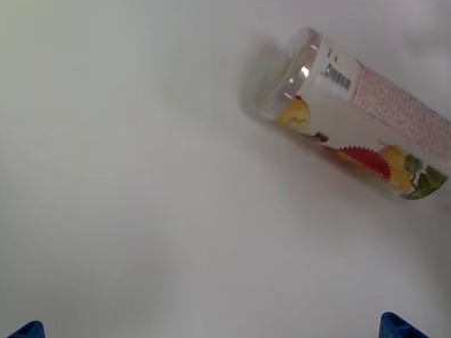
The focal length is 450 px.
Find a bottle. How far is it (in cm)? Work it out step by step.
Pixel: (333, 99)
Endpoints: (366, 170), (411, 95)
Size in pixels = √((411 − 366)² + (170 − 95)²) = 87 px
Physical size ≈ 6.1 cm
Distance = focal length × physical size / size in pixels = 450 × 6.1 / 87 = 31.6 cm
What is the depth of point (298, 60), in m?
0.298
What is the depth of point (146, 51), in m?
0.324
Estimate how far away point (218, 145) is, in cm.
32.7
